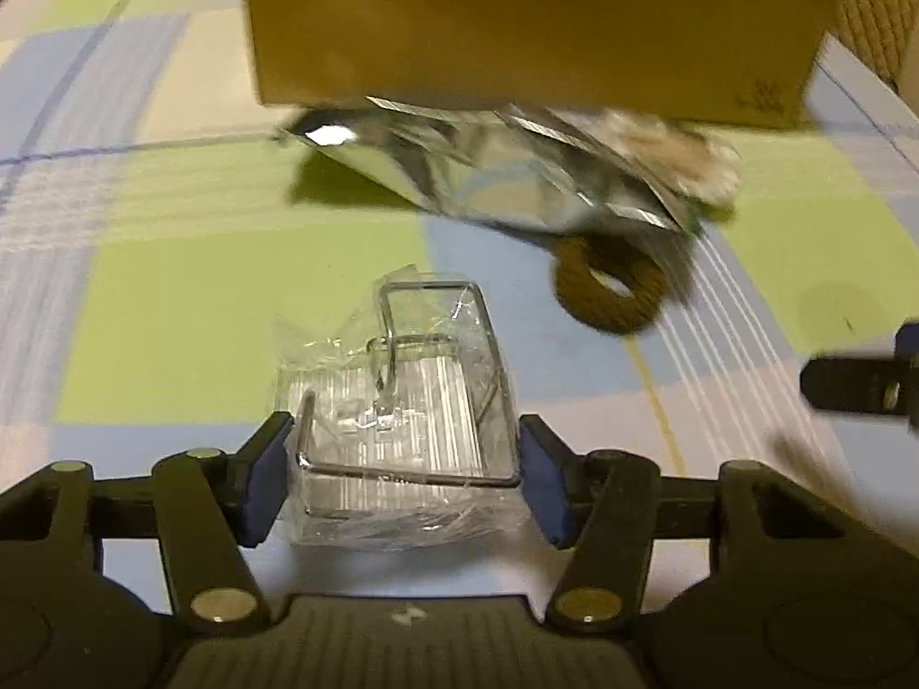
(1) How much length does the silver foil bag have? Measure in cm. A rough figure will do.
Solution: 14
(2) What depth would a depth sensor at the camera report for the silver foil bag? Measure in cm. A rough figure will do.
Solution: 24
